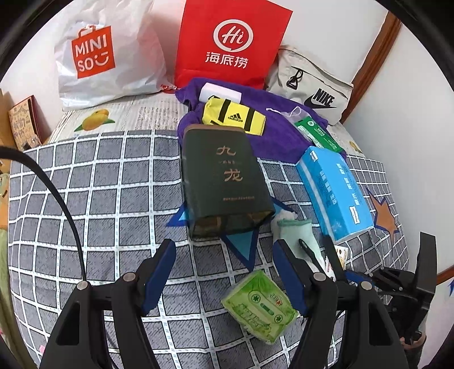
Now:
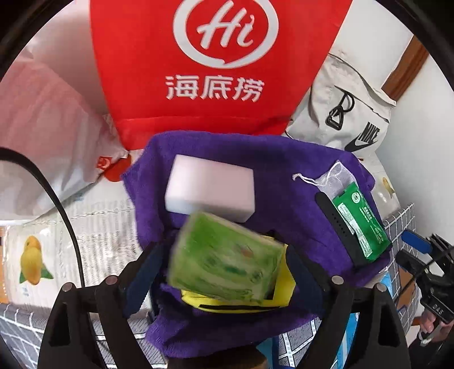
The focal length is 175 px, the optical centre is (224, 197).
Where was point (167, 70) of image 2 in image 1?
[207, 49]
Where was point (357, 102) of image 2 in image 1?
[306, 74]
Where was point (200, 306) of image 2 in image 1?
[211, 122]
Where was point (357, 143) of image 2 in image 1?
[313, 102]
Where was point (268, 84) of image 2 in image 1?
[249, 60]
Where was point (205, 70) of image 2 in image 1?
[223, 52]
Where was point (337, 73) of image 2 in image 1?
[292, 59]
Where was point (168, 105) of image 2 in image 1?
[204, 64]
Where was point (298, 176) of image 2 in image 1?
[269, 109]
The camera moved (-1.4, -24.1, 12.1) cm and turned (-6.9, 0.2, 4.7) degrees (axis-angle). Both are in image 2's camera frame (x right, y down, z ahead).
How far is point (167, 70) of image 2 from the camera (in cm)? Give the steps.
In image 1: (207, 49)
Lens distortion: too large to triangulate
Depth ~ 11.7 cm
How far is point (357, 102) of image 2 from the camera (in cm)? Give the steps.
In image 1: (306, 74)
Lens distortion: too large to triangulate
Depth ~ 18.6 cm
